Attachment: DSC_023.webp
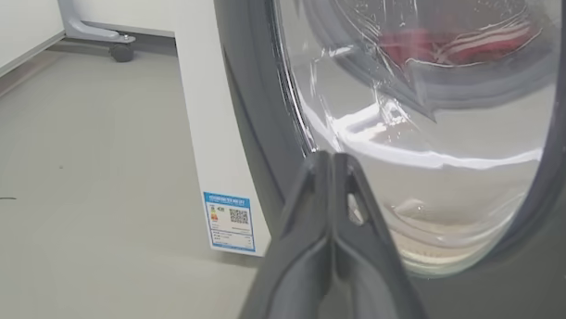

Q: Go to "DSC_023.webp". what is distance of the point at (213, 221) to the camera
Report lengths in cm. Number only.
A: 62.1
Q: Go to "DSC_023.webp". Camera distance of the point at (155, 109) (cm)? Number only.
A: 100.4
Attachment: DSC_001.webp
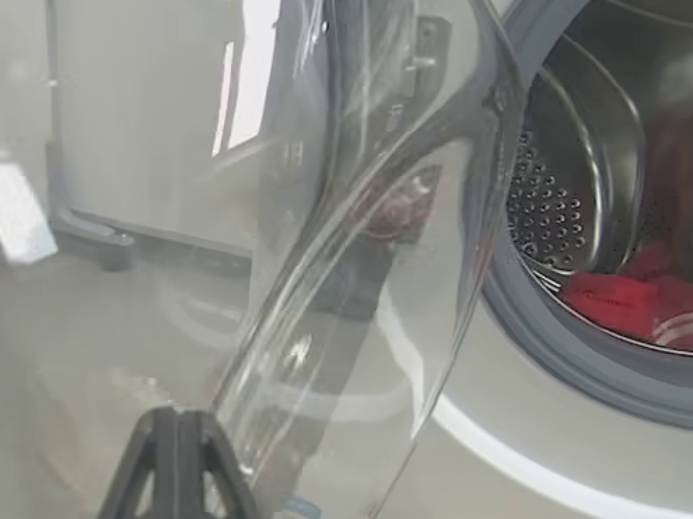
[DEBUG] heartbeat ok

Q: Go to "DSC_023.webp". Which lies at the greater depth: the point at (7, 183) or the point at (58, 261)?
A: point at (7, 183)
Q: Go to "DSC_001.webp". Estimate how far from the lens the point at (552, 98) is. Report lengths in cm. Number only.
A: 76.8
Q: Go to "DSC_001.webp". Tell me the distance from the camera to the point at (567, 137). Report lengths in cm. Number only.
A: 77.8
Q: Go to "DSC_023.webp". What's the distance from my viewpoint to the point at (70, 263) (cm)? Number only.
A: 67.8
